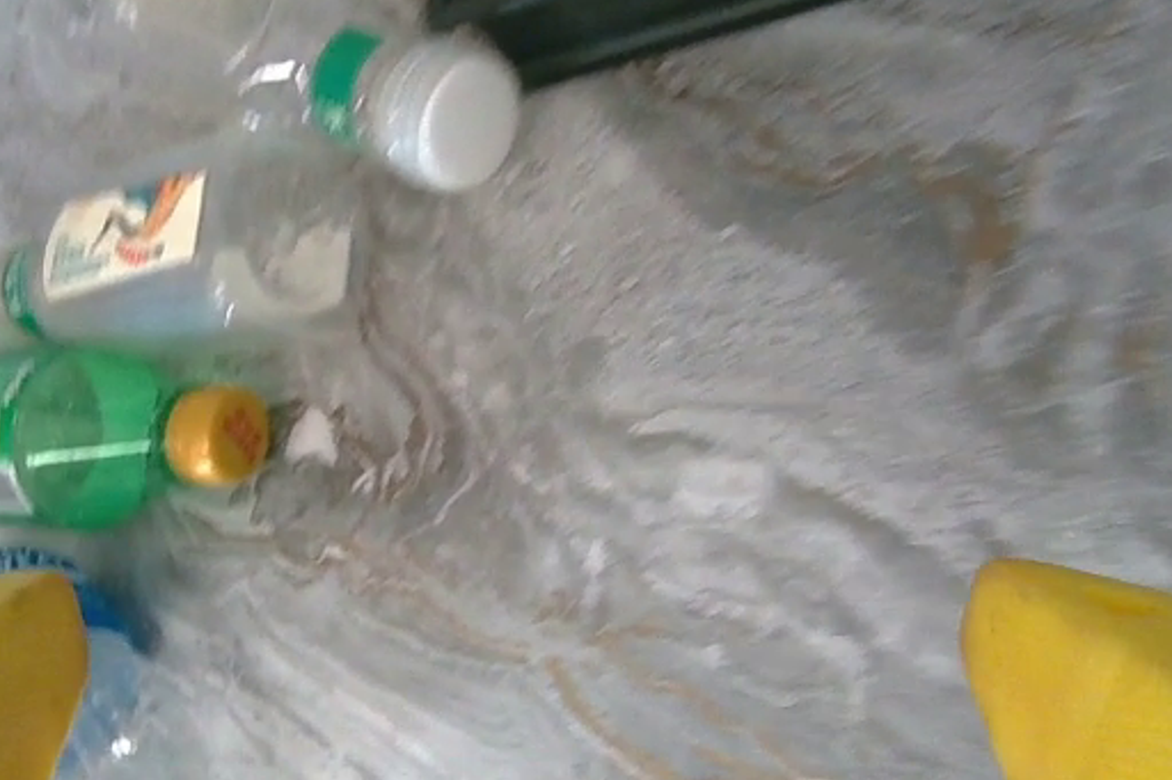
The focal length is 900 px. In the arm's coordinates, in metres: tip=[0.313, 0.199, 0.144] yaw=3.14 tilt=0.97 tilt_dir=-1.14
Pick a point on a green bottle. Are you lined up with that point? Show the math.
Green bottle: at (51, 433)
Spot straight below the gripper: (827, 627)
Gap right in the image ≈ -0.207 m
Gap up in the image ≈ 0.059 m
Image right, in the arm's axes = (cos(yaw), sin(yaw)) = (cos(3.14), sin(3.14)) = (-1.000, 0.002)
Image up, in the arm's axes = (-sin(yaw), cos(yaw)) = (-0.002, -1.000)
Move = gap right · image right + gap up · image up = -0.207 · (-1.000, 0.002) + 0.059 · (-0.002, -1.000) = (0.207, -0.059) m
Target = tip + move = (0.313, 0.199) + (0.207, -0.059) = (0.520, 0.140) m
Length of the move = √(0.207² + (-0.059)²) = 0.215 m
Lined up (within 0.02 m)? 0.215 ≥ 0.02, so no
